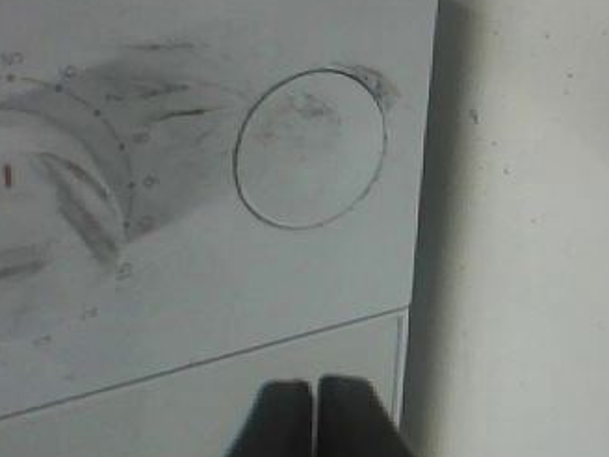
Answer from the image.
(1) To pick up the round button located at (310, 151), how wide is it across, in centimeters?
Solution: roughly 3.5cm
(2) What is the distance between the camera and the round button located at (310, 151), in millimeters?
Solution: It's 191mm away.
